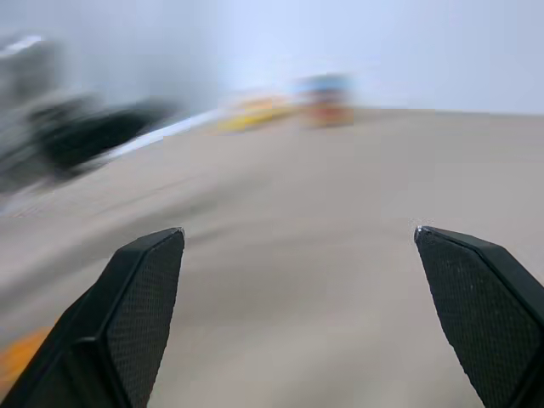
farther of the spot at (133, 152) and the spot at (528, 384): The spot at (133, 152).
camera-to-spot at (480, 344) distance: 72 mm.
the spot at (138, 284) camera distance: 69 mm.
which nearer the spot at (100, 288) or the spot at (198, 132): The spot at (100, 288).
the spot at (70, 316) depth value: 60 mm.
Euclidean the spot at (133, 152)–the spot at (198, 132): 165 mm.
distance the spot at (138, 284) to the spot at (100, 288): 7 mm.
